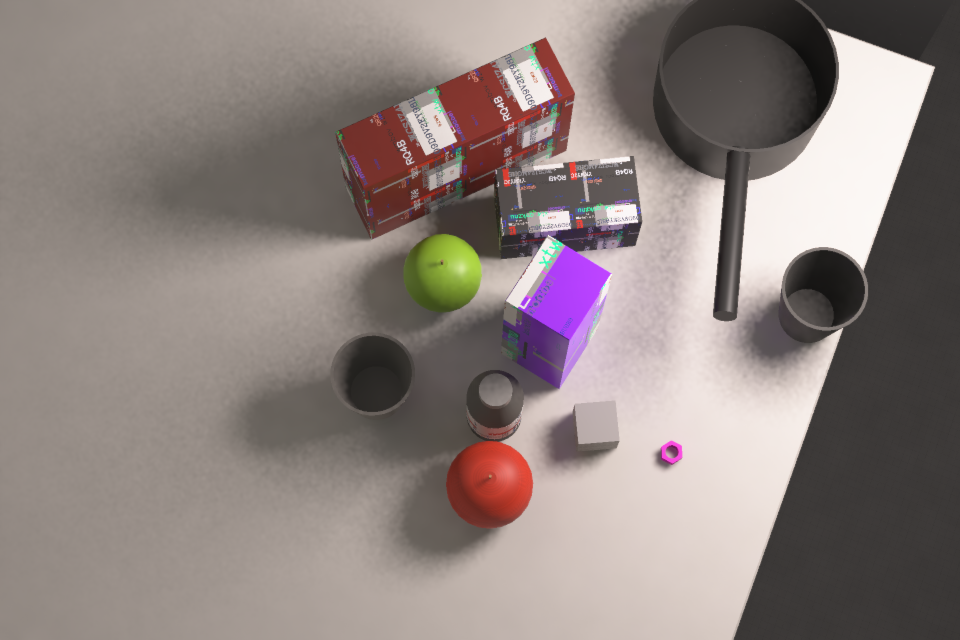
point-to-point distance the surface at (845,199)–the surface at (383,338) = 48cm
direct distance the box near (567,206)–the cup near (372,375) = 25cm
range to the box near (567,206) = 188cm
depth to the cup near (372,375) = 192cm
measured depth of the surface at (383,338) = 185cm
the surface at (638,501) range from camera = 190cm
